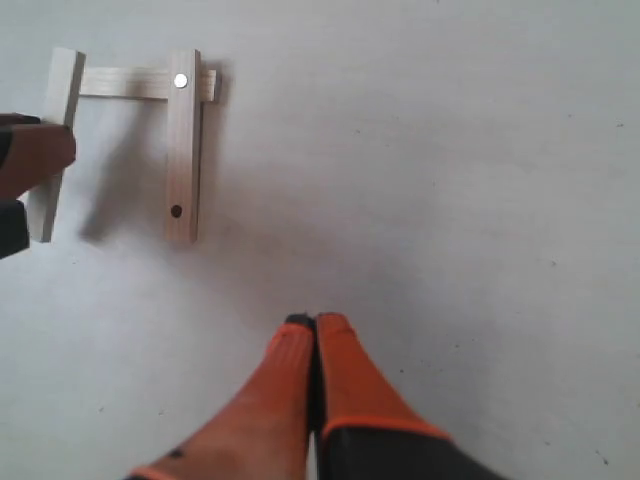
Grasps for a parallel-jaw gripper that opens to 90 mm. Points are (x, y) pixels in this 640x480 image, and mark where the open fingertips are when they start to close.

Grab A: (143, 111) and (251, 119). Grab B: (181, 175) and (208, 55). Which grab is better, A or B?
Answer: A

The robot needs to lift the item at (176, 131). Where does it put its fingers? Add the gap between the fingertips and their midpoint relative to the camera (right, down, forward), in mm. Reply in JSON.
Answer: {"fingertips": [[158, 147], [218, 149]], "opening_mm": 40, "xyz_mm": [-76, -42, 288]}

